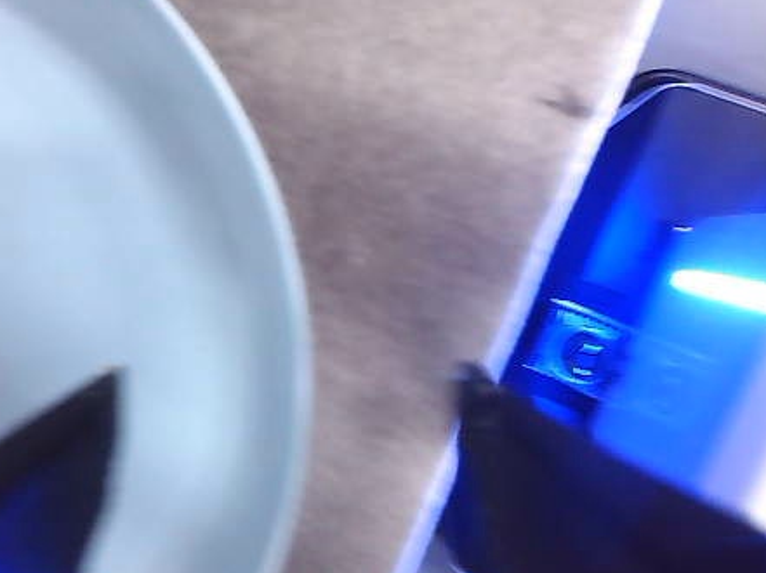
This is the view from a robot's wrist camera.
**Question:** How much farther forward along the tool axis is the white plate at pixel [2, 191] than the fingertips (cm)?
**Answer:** 4.6 centimetres from the fingertips.

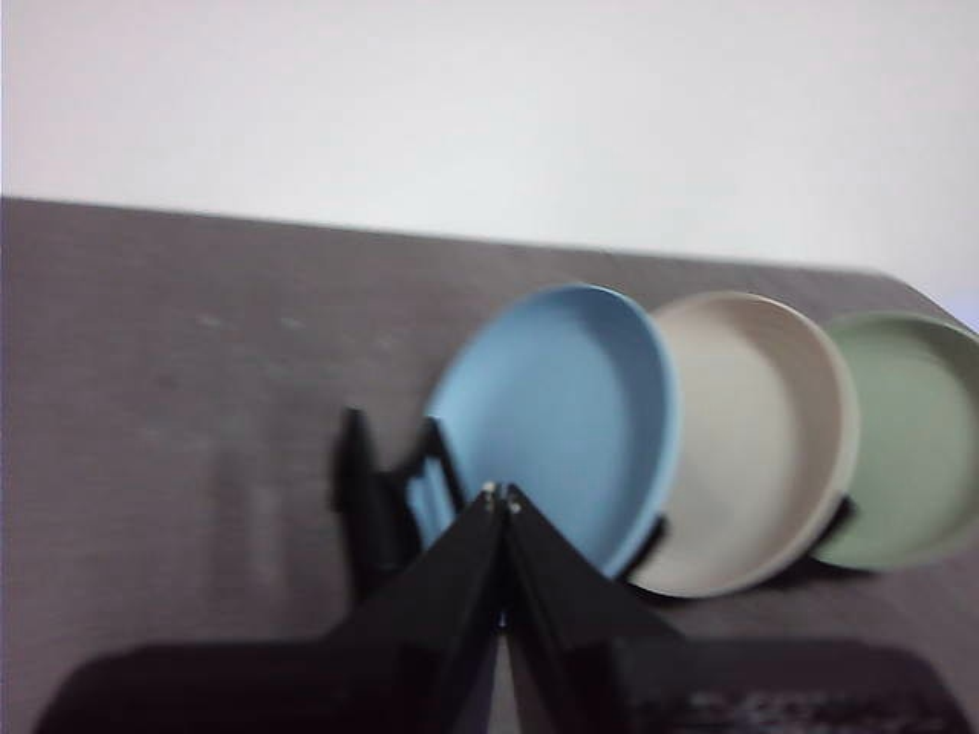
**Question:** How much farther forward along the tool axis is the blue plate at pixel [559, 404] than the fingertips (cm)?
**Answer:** 27.8 centimetres from the fingertips.

